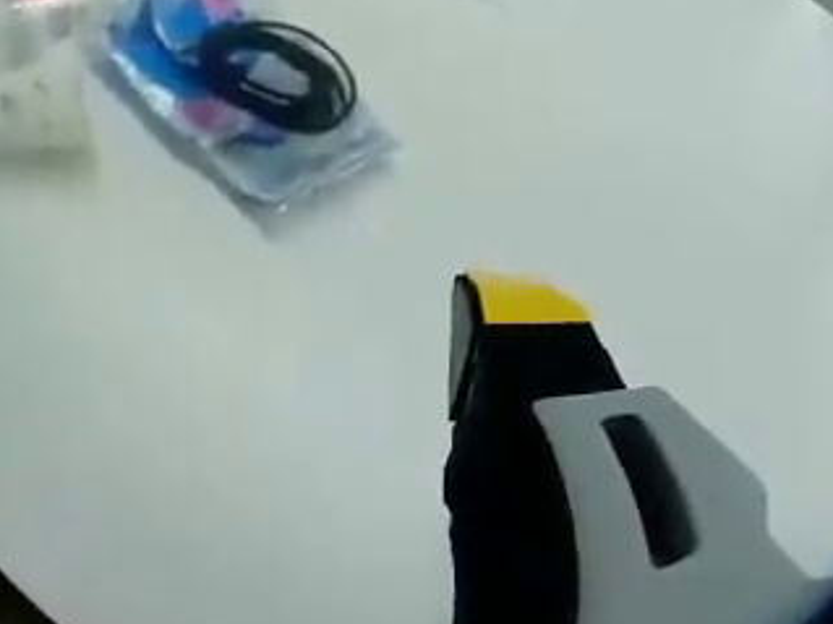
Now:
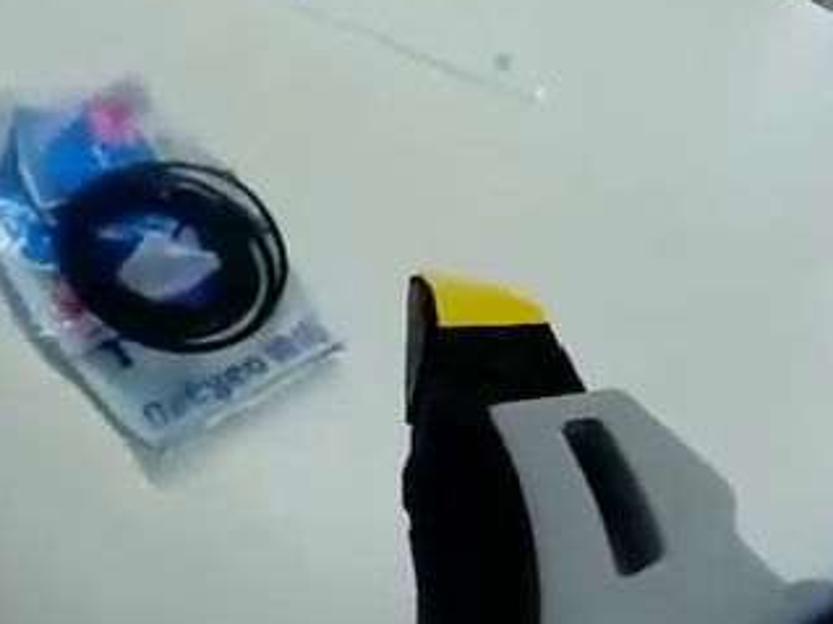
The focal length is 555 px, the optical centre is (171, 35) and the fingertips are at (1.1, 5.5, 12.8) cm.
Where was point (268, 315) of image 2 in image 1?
[344, 122]
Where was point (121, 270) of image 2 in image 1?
[242, 83]
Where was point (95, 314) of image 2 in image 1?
[219, 116]
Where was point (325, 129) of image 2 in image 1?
[373, 18]
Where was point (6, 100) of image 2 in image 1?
out of view
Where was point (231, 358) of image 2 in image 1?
[319, 148]
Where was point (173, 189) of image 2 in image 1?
[273, 38]
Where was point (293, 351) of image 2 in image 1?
[366, 145]
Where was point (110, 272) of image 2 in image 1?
[235, 84]
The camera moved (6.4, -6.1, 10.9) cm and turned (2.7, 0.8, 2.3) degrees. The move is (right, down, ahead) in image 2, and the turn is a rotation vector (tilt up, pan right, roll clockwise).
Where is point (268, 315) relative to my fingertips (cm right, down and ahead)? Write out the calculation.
Match in image 1: (344, 122)
Lens distortion: too large to triangulate
Estimated depth ≈ 21.2 cm
Right of the camera ≈ 4.1 cm
Down from the camera ≈ 12.0 cm
From the fingertips = (right, down, depth) - fingertips = (4.1, 12.0, 21.2) - (1.1, 5.5, 12.8) = (3.0, 6.5, 8.4) cm
Would closing now pinch that exact spot? no
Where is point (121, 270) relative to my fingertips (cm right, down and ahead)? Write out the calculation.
Match in image 1: (242, 83)
Lens distortion: too large to triangulate
Estimated depth ≈ 22.3 cm
Right of the camera ≈ -2.2 cm
Down from the camera ≈ 10.1 cm
From the fingertips = (right, down, depth) - fingertips = (-2.2, 10.1, 22.3) - (1.1, 5.5, 12.8) = (-3.3, 4.6, 9.5) cm
Would closing now pinch that exact spot? no
